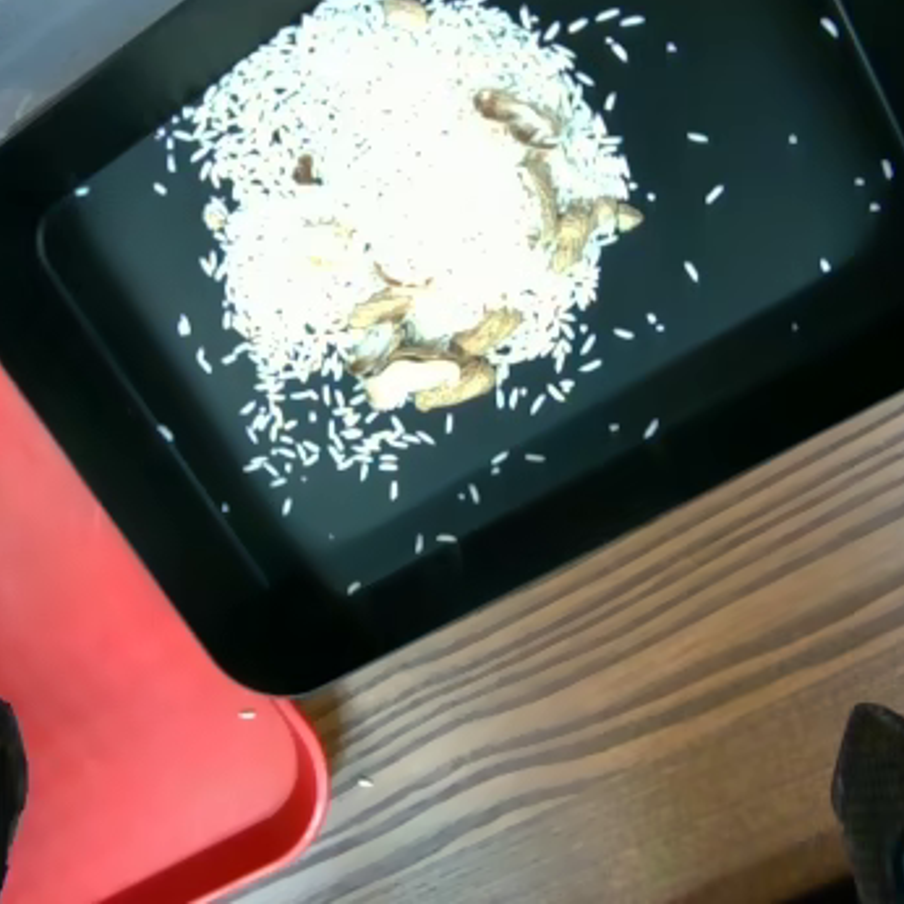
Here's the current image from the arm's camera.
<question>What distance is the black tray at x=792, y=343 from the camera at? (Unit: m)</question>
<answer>0.263 metres</answer>
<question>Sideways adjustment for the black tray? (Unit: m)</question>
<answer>right: 0.112 metres</answer>
